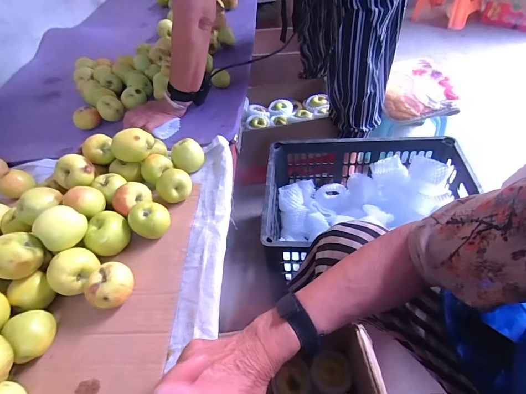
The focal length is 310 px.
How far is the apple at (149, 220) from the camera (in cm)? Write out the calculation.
Opposite edges: (127, 220), (170, 220)
Actual size ≈ 7.1 cm
Size in the image = 170 - 127 = 43 px
Depth = focal length × actual size / size in the image = 310 × 7.1 / 43 = 51.2 cm
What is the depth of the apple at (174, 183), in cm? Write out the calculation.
Opposite edges: (155, 185), (192, 185)
Actual size ≈ 6.8 cm
Size in the image = 192 - 155 = 37 px
Depth = focal length × actual size / size in the image = 310 × 6.8 / 37 = 57.0 cm
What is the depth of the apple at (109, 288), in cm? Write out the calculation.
Opposite edges: (84, 285), (134, 285)
Actual size ≈ 7.0 cm
Size in the image = 134 - 84 = 50 px
Depth = focal length × actual size / size in the image = 310 × 7.0 / 50 = 43.4 cm
